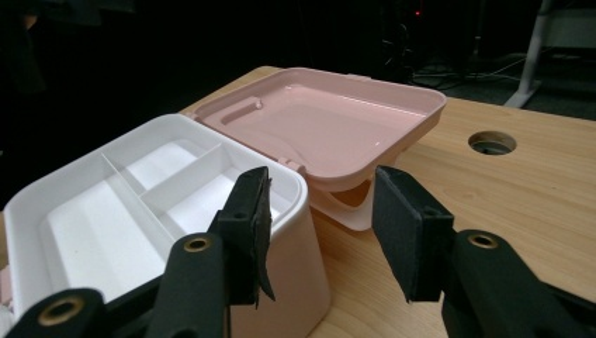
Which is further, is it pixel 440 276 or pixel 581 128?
pixel 581 128

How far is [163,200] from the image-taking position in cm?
22.5

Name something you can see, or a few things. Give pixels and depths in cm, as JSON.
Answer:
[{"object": "open pink box", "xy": [211, 190], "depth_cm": 23.9}]

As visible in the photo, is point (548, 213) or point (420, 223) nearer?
point (420, 223)

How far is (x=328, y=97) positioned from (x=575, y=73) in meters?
1.839

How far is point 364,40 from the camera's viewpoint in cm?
163.8

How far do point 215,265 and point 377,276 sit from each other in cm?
23.4

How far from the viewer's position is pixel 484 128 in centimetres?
38.3

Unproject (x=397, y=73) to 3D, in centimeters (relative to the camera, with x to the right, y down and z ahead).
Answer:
(59.6, -56.9, 180.9)

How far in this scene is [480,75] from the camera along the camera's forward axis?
5.674ft

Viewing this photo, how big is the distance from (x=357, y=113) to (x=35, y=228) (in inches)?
11.92

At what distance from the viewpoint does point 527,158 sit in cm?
32.9

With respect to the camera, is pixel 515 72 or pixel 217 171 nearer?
pixel 217 171

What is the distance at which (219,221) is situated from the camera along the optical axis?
0.073 metres

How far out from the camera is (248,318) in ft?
0.577

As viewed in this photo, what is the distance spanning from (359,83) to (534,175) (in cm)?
20.3

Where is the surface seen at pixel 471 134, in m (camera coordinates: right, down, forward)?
(0.220, -0.044, 0.381)

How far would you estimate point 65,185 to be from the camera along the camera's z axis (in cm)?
26.8
